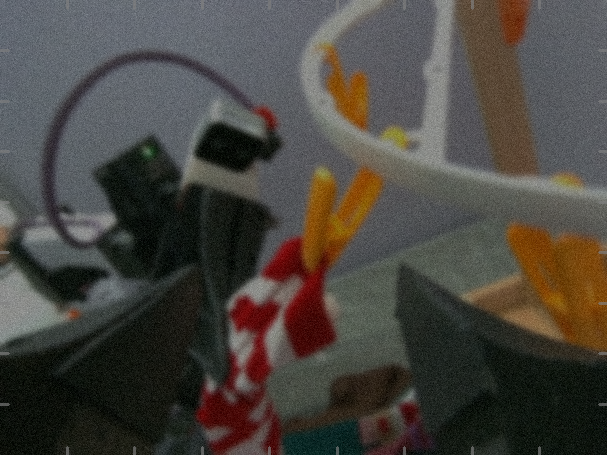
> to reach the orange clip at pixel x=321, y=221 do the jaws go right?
Yes.
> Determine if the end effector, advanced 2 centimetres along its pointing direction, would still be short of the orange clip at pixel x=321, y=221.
Yes.
